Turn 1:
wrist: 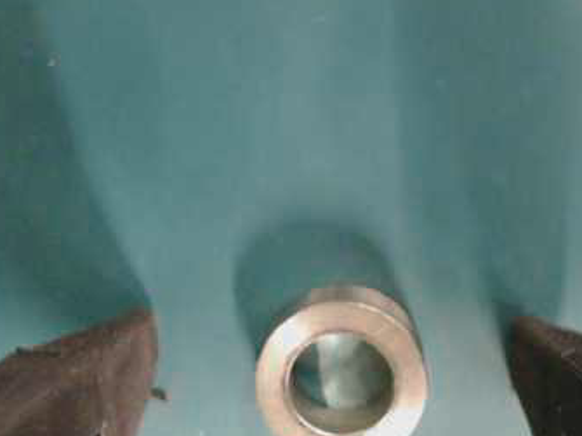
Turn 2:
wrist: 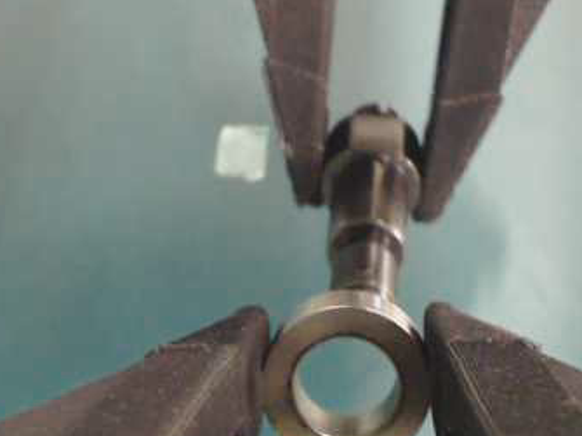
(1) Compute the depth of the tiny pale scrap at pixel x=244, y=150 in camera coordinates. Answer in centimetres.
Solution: 24 cm
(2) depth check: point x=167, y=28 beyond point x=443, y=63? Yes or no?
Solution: yes
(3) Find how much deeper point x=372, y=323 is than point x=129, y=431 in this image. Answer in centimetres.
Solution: 6 cm
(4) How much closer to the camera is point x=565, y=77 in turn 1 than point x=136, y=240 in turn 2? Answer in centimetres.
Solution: 8 cm
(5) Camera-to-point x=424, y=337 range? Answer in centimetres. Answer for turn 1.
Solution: 16 cm
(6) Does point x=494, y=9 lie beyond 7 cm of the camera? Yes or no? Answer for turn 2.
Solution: yes
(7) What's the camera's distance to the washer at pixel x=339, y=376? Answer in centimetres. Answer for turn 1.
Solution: 16 cm
